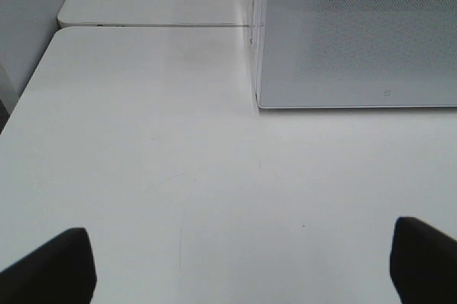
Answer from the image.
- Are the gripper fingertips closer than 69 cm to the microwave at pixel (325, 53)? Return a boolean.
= true
